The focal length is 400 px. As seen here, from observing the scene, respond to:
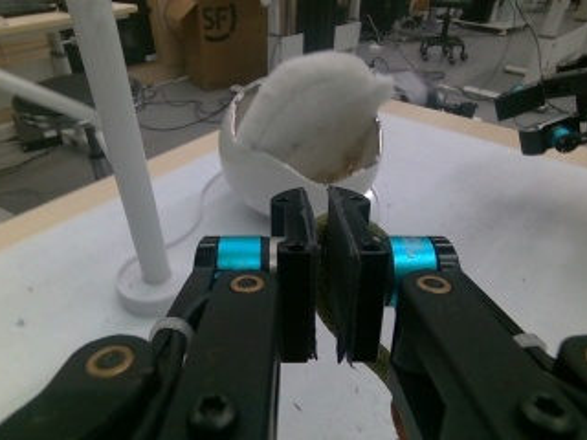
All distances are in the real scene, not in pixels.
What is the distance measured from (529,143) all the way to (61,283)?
39.8 centimetres

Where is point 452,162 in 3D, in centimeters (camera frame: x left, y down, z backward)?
(-18.6, -6.8, -47.2)

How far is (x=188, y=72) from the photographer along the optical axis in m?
2.683

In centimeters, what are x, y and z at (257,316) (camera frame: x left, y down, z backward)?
(0.6, 1.6, -6.5)

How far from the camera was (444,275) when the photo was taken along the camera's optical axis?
0.077 metres

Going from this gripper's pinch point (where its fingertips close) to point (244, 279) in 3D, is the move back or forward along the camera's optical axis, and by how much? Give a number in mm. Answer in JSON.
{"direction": "back", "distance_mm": 38}

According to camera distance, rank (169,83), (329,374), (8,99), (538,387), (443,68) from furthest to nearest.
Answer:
(443,68), (169,83), (8,99), (329,374), (538,387)

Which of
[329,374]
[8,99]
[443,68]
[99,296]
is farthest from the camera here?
[443,68]

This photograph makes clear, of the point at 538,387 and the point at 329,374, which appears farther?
the point at 329,374

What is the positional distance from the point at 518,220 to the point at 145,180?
13.09 inches

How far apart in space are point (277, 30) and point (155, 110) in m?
0.823

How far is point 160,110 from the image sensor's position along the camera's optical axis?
2257 millimetres

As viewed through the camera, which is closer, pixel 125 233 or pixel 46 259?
pixel 46 259

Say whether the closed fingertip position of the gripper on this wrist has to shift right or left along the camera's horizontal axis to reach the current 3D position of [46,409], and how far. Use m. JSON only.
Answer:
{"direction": "left", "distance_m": 0.036}

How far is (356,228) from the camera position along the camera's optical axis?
0.303 ft

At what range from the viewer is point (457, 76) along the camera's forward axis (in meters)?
2.882

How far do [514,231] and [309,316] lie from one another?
34.0 cm

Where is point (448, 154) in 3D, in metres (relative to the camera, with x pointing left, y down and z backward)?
(-0.187, -0.079, -0.486)

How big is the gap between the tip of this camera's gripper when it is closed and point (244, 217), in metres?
0.242

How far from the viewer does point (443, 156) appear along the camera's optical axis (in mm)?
483

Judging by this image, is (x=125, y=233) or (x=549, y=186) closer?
(x=125, y=233)

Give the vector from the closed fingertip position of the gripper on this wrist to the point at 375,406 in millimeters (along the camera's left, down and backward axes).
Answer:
(-40, 99, -114)

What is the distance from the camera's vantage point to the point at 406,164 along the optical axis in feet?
1.529

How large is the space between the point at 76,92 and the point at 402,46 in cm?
321.0

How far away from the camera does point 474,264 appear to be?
0.327m

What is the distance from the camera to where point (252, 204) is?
1.059ft

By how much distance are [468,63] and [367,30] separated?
0.934 meters
